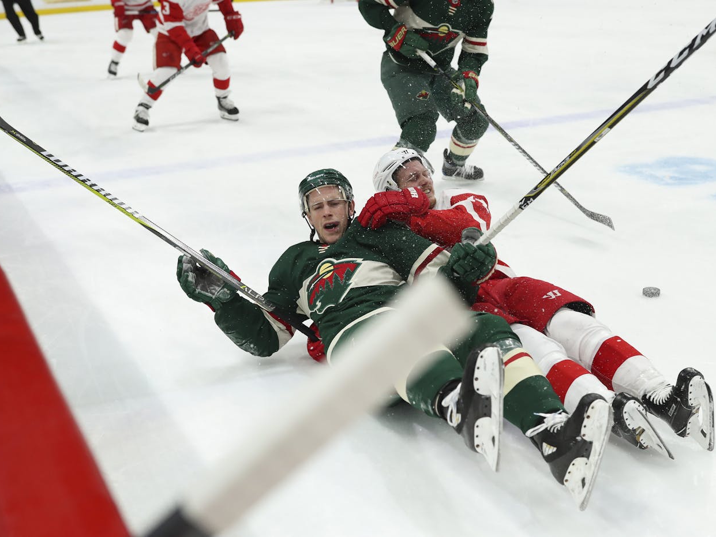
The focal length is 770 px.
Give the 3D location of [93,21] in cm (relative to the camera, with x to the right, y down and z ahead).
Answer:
(-307, -286, 882)

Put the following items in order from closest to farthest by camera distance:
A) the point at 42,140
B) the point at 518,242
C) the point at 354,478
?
the point at 354,478 < the point at 518,242 < the point at 42,140

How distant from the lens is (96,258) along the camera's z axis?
246cm

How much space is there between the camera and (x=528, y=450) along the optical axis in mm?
1454

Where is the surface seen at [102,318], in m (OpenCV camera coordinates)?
(-0.69, 0.13, 2.05)

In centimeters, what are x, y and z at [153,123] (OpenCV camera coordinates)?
(-119, -84, 443)

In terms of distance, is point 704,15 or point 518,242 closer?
point 518,242

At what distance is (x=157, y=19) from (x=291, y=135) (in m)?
1.58

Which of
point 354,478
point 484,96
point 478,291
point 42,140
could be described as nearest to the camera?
point 354,478

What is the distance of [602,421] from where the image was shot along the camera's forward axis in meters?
1.23

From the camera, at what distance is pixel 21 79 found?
5.61 m

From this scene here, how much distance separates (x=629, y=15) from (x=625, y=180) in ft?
17.6

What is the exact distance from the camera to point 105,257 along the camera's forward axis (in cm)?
247

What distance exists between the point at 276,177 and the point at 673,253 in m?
1.66

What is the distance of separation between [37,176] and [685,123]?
3210mm

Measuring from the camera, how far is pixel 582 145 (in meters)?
1.63

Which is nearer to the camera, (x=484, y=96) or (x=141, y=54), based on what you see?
(x=484, y=96)

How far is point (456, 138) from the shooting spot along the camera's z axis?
3.26 m

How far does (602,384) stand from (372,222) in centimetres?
61

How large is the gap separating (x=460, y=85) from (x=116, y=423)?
2.01 meters

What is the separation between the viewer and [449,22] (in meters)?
3.00

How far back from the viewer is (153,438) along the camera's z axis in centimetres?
152
